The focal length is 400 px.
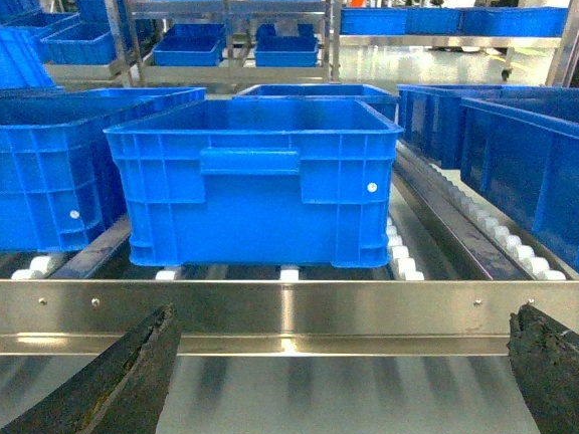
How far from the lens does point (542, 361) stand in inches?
3.24

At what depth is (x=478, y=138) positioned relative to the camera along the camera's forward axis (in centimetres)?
76.0

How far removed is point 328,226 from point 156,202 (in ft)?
0.64

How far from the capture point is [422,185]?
74.2 cm

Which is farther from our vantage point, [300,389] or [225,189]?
[300,389]

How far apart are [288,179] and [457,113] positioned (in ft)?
1.88

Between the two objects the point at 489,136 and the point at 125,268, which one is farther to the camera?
the point at 489,136

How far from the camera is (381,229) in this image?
0.47 meters

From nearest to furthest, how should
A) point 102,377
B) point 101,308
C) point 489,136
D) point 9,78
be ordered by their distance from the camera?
1. point 102,377
2. point 101,308
3. point 489,136
4. point 9,78

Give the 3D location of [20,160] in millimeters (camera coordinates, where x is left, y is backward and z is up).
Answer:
(314, -483, 66)

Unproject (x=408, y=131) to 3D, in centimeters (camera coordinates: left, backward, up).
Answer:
(-33.4, -111.7, 24.0)

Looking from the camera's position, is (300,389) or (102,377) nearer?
(102,377)

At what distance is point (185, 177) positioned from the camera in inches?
17.56

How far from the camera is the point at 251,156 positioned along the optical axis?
0.42 metres

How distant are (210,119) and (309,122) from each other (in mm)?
200

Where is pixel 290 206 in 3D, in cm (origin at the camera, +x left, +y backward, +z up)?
(-0.1, -45.4, 1.2)

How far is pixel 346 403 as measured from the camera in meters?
0.72

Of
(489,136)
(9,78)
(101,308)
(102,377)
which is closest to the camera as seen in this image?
(102,377)

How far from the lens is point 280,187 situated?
44.5cm

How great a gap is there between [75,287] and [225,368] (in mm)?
456

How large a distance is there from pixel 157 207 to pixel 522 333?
1.396 ft

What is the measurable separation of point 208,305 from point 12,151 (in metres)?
0.30

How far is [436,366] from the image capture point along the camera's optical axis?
0.78m
